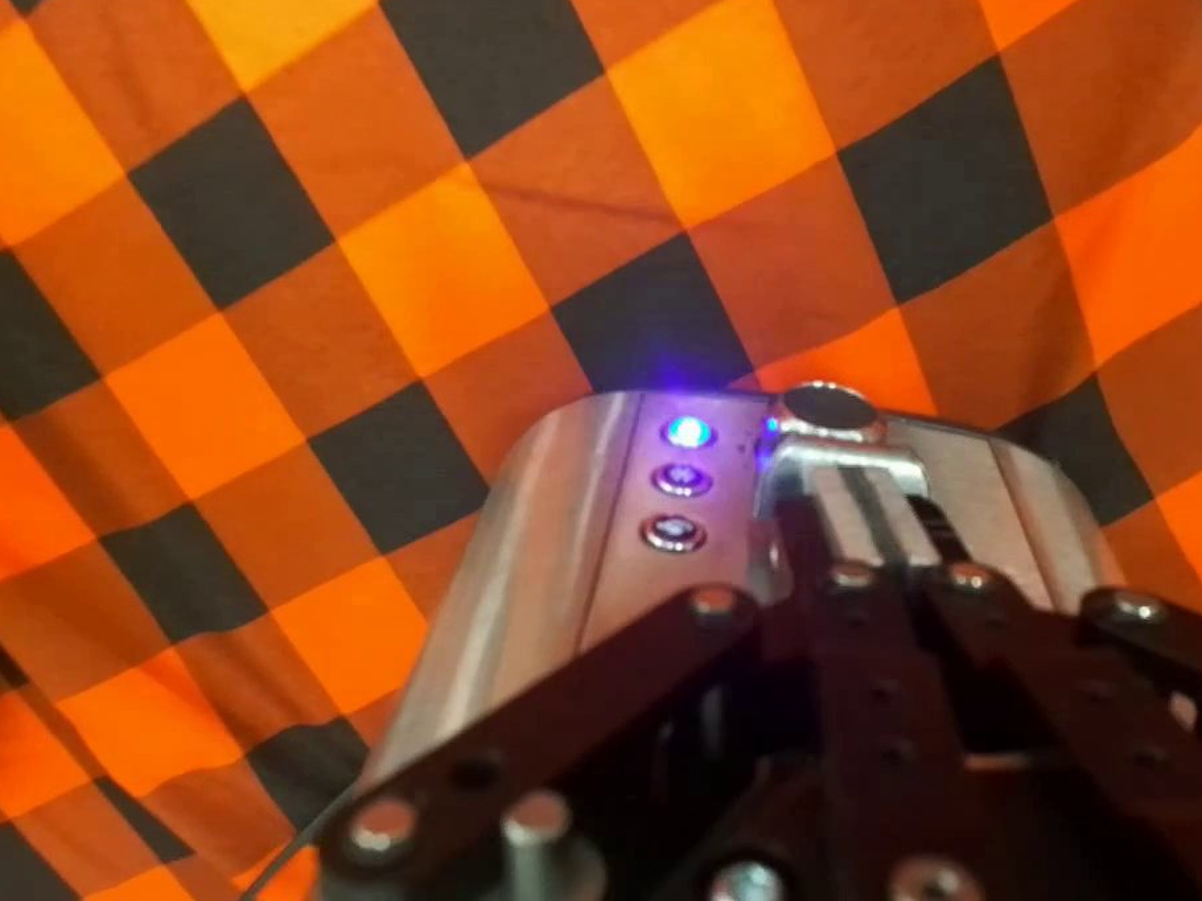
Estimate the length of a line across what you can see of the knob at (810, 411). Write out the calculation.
True span: about 2.2 cm
Endpoints: (769, 411), (879, 412)
Span in the image = sqrt((879 - 769)^2 + (412 - 411)^2) = 110 px
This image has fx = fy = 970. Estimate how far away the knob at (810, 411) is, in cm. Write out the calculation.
Depth = focal length * true span / span in the image = 970 * 2.2 / 110 = 19.4 cm
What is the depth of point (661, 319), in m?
0.247
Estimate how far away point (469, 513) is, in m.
0.276
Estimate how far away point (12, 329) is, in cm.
26.7
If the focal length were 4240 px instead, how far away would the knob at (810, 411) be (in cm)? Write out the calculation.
Depth = focal length * true span / span in the image = 4240 * 2.2 / 110 = 84.8 cm
